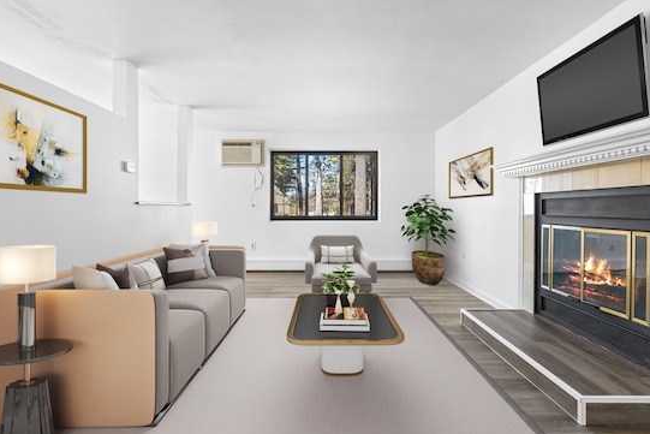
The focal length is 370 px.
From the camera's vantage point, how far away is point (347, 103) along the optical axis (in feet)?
16.2

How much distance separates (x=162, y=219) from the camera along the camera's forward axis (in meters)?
4.38

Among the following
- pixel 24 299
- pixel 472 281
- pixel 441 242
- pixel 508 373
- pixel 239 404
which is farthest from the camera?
pixel 441 242

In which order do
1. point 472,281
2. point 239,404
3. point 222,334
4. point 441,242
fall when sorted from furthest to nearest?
point 441,242
point 472,281
point 222,334
point 239,404

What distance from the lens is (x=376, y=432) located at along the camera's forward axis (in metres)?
2.01

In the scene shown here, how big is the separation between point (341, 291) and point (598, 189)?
2186 mm

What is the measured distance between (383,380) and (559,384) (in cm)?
108

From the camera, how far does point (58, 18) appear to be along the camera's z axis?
272 centimetres

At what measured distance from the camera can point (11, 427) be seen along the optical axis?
5.83ft

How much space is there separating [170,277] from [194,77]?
2.15 m

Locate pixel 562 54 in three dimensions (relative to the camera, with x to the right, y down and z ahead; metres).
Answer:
(2.07, -1.42, 3.16)

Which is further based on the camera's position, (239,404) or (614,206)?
(614,206)

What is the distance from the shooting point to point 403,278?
626cm

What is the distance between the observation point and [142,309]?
2.06 m

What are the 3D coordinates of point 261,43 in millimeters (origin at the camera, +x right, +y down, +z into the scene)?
(-554, -1504, 3125)

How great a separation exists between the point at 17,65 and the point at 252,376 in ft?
12.9

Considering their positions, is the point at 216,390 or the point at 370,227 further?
the point at 370,227

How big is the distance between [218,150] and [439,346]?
16.9ft

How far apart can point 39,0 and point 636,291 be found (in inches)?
181

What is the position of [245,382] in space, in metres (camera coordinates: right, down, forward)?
(-0.56, 1.16, 2.58)

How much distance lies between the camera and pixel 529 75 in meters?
3.67

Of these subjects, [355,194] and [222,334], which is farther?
[355,194]

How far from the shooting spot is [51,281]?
2.33 m
